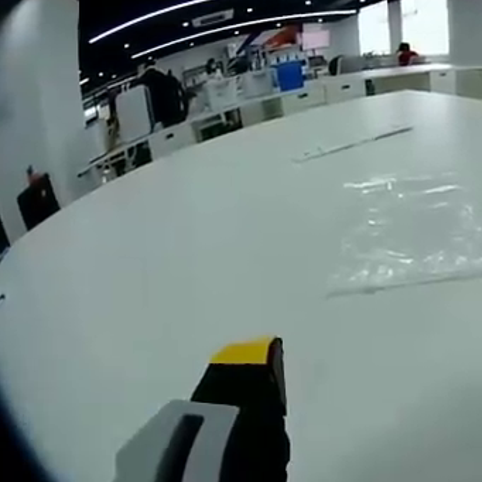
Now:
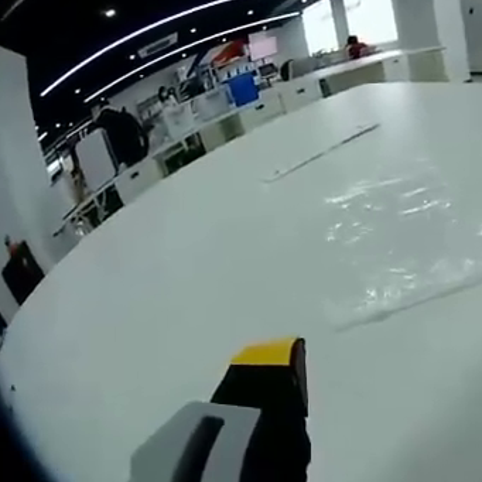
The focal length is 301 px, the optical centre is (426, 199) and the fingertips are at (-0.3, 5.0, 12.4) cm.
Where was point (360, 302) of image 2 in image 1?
[356, 276]
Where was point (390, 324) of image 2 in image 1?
[378, 299]
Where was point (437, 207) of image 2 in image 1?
[451, 206]
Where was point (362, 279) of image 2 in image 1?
[365, 257]
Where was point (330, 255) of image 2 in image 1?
[340, 232]
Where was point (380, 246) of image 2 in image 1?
[389, 232]
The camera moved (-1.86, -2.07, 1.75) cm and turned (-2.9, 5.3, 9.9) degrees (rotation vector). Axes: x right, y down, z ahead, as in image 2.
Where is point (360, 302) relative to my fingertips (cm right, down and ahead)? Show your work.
Same point in image 1: (356, 276)
Lens distortion: too large to triangulate
Depth by eye ≈ 24.9 cm
Right of the camera ≈ -5.8 cm
Down from the camera ≈ 9.1 cm
From the fingertips = (right, down, depth) − fingertips = (-5.8, 9.1, 24.9) − (-0.3, 5.0, 12.4) = (-5.5, 4.1, 12.5) cm
Between the fingers? no
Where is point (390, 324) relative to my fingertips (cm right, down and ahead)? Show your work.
Same point in image 1: (378, 299)
Lens distortion: too large to triangulate
Depth by eye ≈ 22.5 cm
Right of the camera ≈ -2.9 cm
Down from the camera ≈ 10.0 cm
From the fingertips = (right, down, depth) − fingertips = (-2.9, 10.0, 22.5) − (-0.3, 5.0, 12.4) = (-2.6, 5.0, 10.1) cm
Between the fingers? no
